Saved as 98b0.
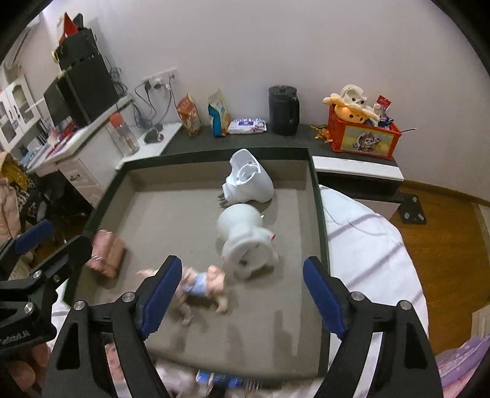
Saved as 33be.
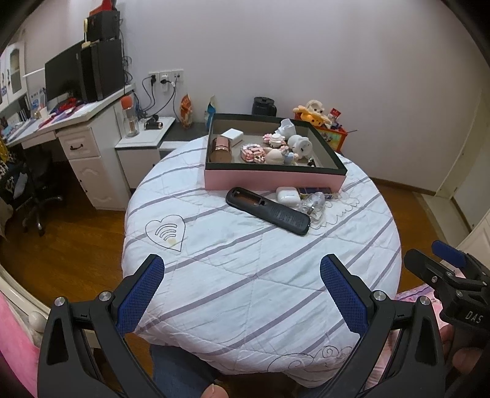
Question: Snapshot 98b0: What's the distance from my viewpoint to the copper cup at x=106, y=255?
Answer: About 18 cm.

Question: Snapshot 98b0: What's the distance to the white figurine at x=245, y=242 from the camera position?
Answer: About 15 cm.

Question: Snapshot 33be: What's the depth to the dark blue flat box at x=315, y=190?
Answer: About 36 cm.

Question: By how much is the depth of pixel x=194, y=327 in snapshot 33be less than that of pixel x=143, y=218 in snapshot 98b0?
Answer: 6 cm.

